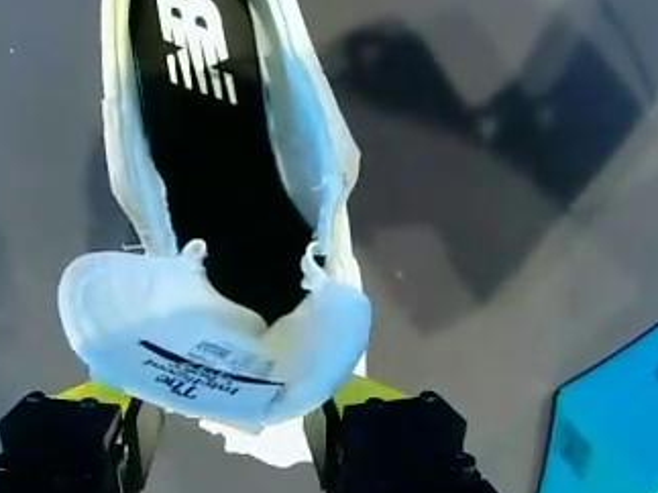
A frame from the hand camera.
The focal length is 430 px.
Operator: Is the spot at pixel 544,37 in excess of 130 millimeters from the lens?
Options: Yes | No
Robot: Yes
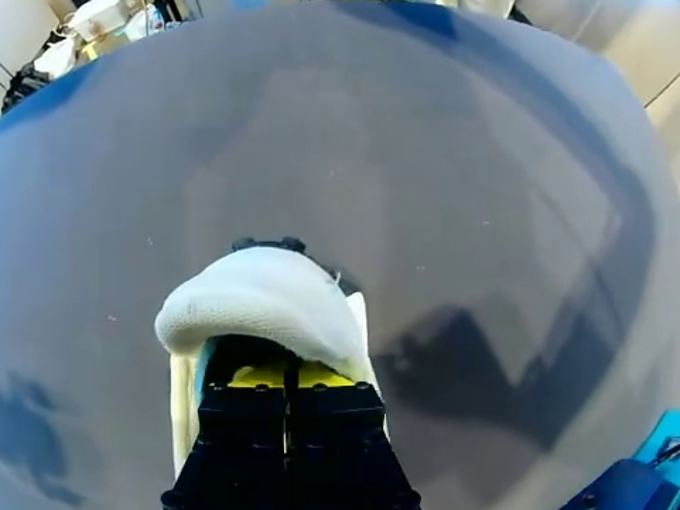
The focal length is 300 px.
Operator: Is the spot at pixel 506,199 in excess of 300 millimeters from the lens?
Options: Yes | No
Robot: No
